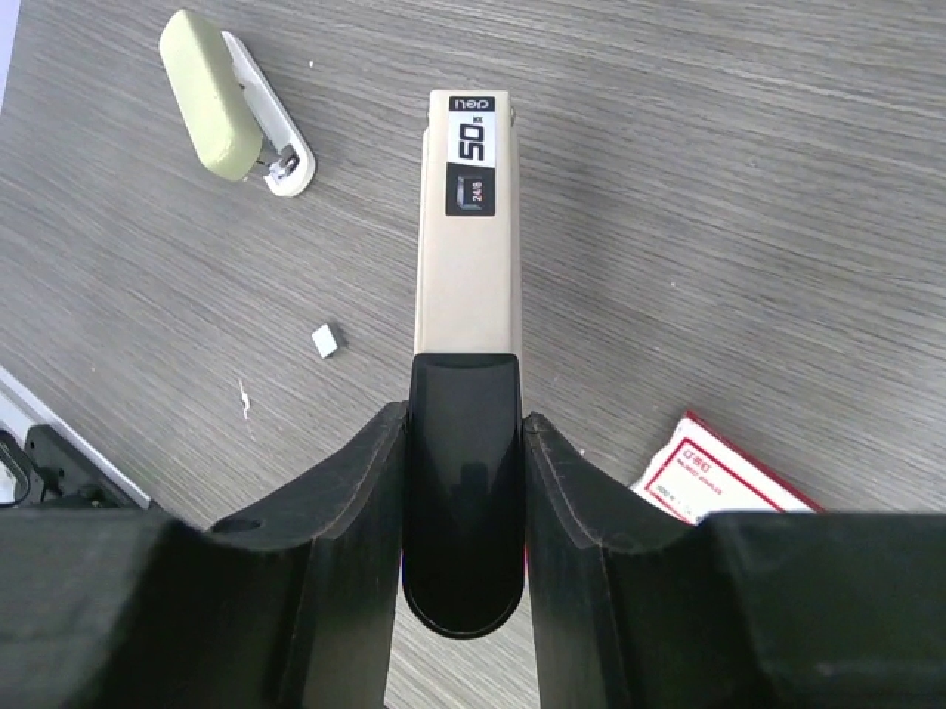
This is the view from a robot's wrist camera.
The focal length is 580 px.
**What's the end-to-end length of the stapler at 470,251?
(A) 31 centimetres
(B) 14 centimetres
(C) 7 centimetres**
B

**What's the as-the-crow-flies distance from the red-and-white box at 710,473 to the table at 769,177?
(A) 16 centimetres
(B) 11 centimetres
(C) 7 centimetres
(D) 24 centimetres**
B

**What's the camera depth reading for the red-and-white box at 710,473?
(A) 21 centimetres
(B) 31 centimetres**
A

